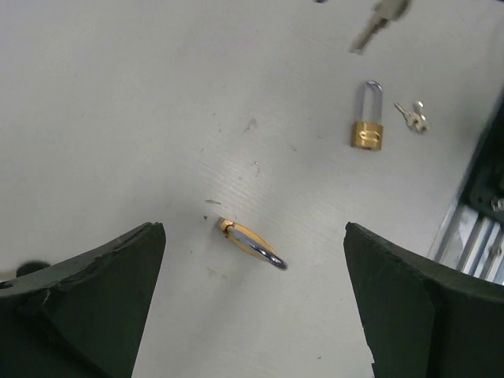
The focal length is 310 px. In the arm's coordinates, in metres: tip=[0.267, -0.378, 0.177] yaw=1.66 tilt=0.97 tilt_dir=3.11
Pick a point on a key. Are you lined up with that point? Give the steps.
Key: pixel (389, 11)
Spot straight below the gripper: (228, 224)
Offset right in the picture ≈ 0.174 m
Offset up in the picture ≈ 0.232 m
Picture right, in the arm's axes = (cos(yaw), sin(yaw)) = (cos(1.66), sin(1.66)) = (-0.089, 0.996)
Picture up, in the arm's axes = (-sin(yaw), cos(yaw)) = (-0.996, -0.089)
Move = offset right × picture right + offset up × picture up = 0.174 × (-0.089, 0.996) + 0.232 × (-0.996, -0.089) = (-0.247, 0.153) m
New position = tip + move = (0.267, -0.378) + (-0.247, 0.153) = (0.020, -0.225) m
Length of the move = √((-0.247)² + 0.153²) = 0.291 m
Lined up (within 0.02 m)? 0.291 ≥ 0.02, so no
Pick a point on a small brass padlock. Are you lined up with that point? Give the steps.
Small brass padlock: pixel (368, 133)
Spot straight below the gripper: (228, 224)
Offset right in the picture ≈ 0.142 m
Offset up in the picture ≈ 0.093 m
Picture right, in the arm's axes = (cos(yaw), sin(yaw)) = (cos(1.66), sin(1.66)) = (-0.089, 0.996)
Picture up, in the arm's axes = (-sin(yaw), cos(yaw)) = (-0.996, -0.089)
Move = offset right × picture right + offset up × picture up = 0.142 × (-0.089, 0.996) + 0.093 × (-0.996, -0.089) = (-0.105, 0.133) m
New position = tip + move = (0.267, -0.378) + (-0.105, 0.133) = (0.162, -0.245) m
Length of the move = √((-0.105)² + 0.133²) = 0.169 m
Lined up (within 0.02 m)? 0.169 ≥ 0.02, so no
